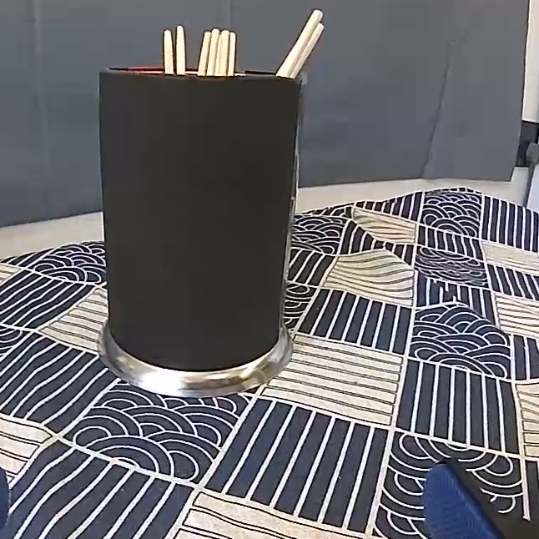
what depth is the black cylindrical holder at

220 mm

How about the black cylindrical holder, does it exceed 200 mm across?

no

